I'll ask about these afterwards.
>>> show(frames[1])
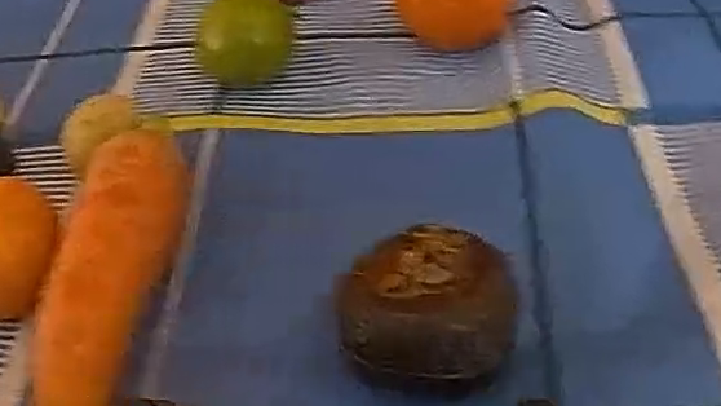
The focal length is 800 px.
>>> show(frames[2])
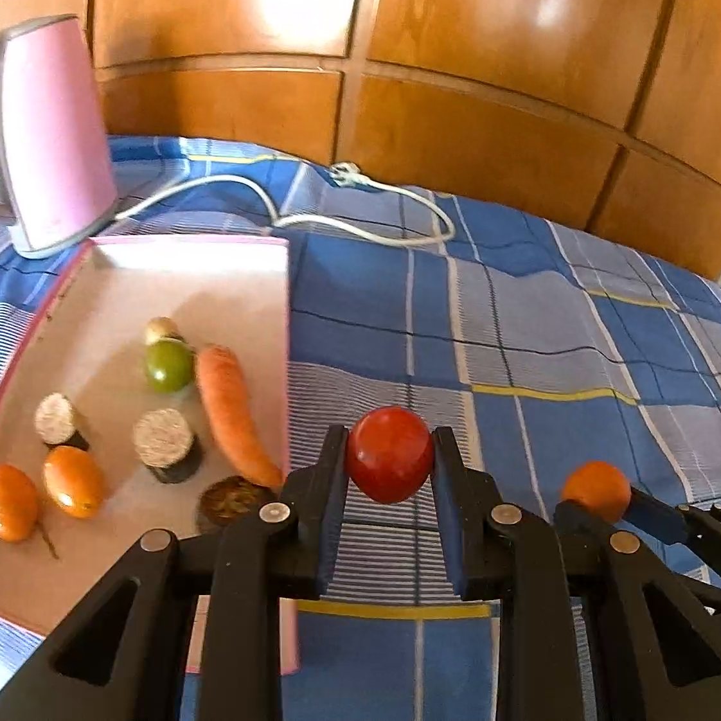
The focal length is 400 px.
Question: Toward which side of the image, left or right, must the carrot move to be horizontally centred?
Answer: Right.

